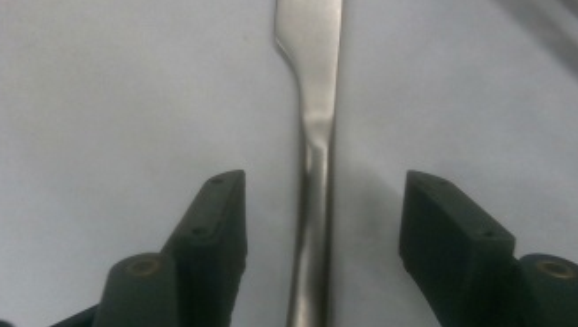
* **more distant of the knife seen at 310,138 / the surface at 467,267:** knife seen at 310,138
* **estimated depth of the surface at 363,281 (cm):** 12.5
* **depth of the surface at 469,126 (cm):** 12.1
